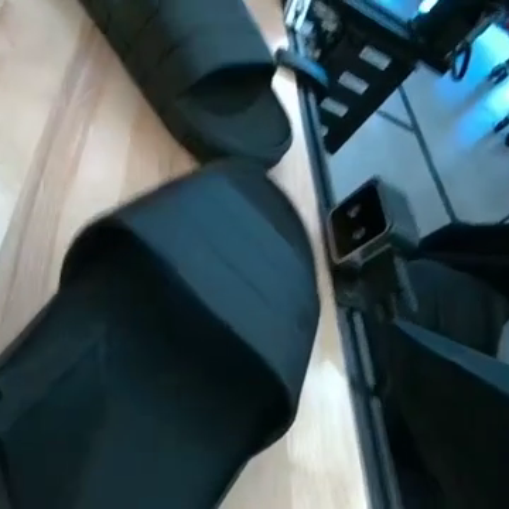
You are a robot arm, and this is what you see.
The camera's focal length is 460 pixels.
**By how much should the gripper move forward to bring its tips level with the dark slide at pixel (x=190, y=44)? A rough figure will do.**
22 cm

**How much do the fingers need to go left or right to get in line with the dark slide at pixel (x=190, y=44)? A rough figure will do.**
2 cm left

**Which way, up or down in the wrist camera picture, should the jaws move so they point straight at the dark slide at pixel (x=190, y=44)?**
up

